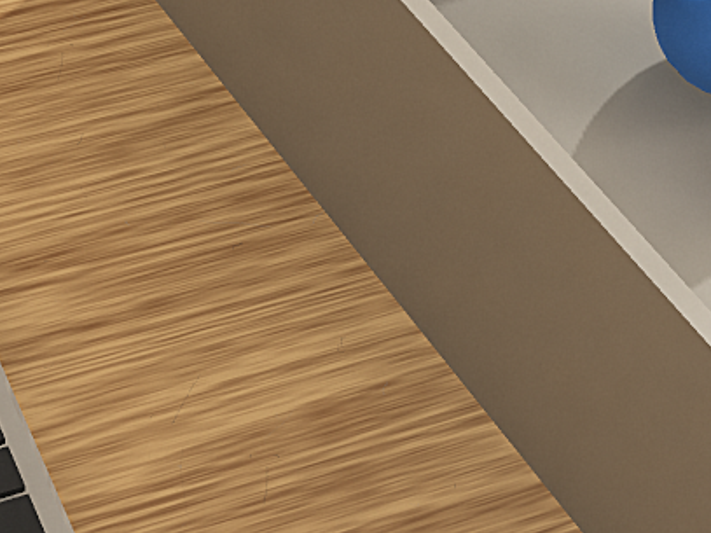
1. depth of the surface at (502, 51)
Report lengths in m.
0.885 m
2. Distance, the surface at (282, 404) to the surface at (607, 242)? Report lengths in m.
0.145 m
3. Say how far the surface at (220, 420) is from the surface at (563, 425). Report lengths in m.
0.111 m
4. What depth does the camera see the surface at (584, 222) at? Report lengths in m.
0.682 m
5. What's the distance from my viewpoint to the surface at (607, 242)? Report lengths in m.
0.675 m
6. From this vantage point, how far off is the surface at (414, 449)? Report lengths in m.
0.765 m
